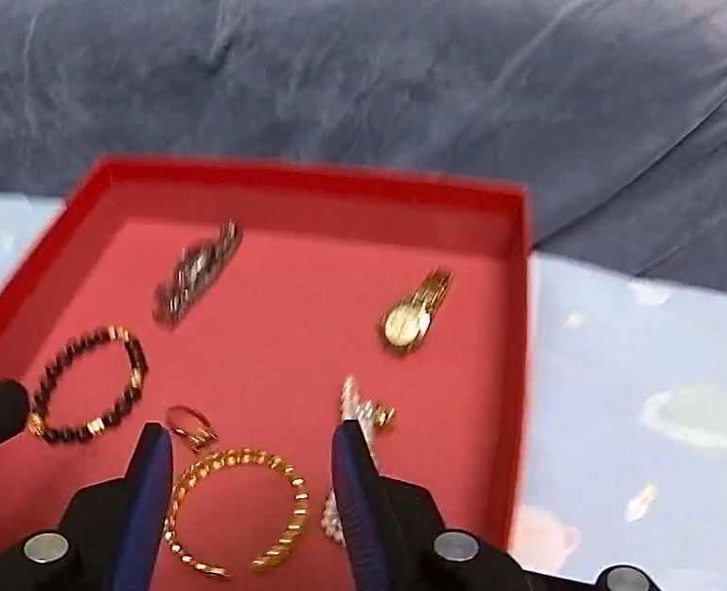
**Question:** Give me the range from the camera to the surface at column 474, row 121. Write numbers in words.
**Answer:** sixty-seven centimetres

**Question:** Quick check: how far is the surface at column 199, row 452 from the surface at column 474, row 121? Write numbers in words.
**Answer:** fifty-five centimetres

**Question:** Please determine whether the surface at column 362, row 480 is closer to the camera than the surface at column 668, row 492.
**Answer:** yes

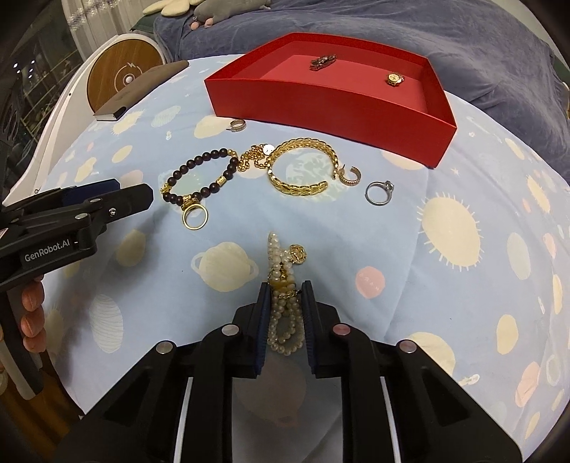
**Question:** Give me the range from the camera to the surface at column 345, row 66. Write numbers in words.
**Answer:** twenty-seven centimetres

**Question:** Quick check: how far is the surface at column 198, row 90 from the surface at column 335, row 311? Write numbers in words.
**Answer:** thirty-four centimetres

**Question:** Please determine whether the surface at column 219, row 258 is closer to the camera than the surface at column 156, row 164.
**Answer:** yes

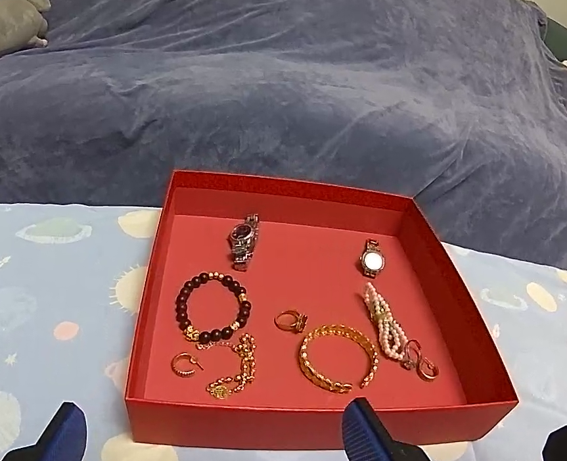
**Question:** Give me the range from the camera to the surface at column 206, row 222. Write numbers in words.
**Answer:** thirty-eight centimetres

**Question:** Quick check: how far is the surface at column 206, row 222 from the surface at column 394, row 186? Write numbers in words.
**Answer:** fifty-six centimetres

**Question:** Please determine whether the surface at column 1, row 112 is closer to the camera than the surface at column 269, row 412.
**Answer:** no

